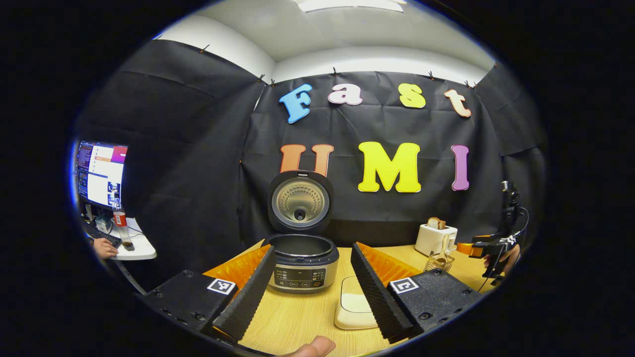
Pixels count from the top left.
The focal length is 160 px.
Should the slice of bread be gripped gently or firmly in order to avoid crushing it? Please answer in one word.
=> Gently
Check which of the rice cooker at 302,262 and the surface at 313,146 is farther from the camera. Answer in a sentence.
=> The surface at 313,146 is deeper.
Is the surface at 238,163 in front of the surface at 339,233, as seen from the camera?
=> No.
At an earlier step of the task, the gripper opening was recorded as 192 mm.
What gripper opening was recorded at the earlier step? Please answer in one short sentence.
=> The recorded gripper opening was 192 mm.
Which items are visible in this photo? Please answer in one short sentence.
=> The photo shows a rice cooker, a toaster with bread, wall letters, black curtains, a screen and gripper jaws.
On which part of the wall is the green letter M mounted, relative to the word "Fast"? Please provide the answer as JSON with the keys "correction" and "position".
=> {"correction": "The letter M is yellow, not green.", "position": "below the word Fast"}
